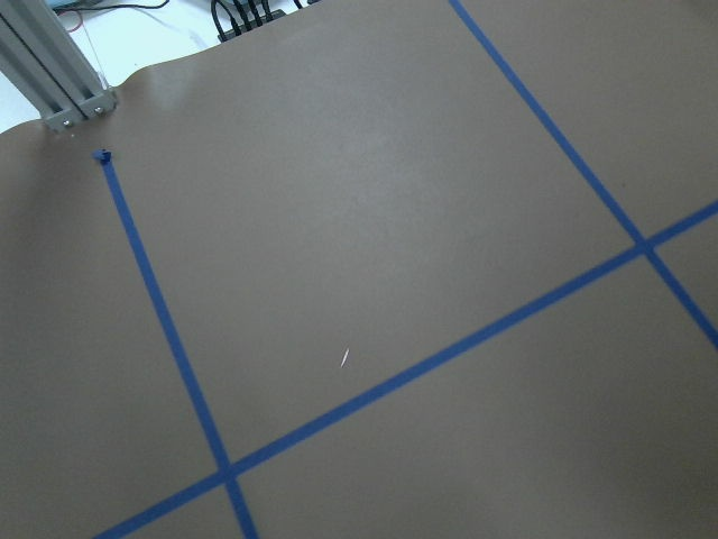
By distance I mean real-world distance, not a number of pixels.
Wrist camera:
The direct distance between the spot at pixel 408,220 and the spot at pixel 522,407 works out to 18.4 centimetres.
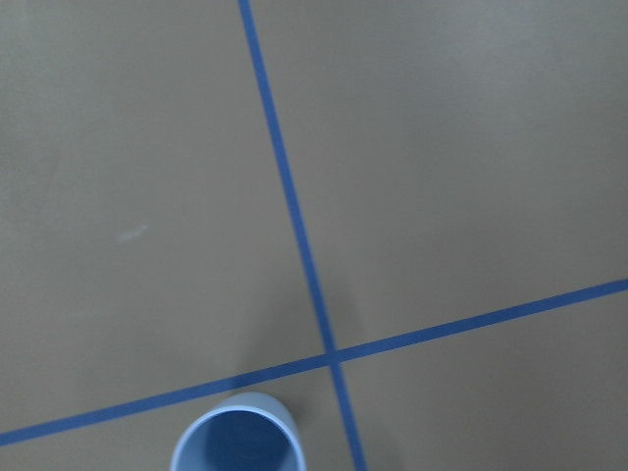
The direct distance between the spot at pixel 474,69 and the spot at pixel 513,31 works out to 4.9 centimetres.
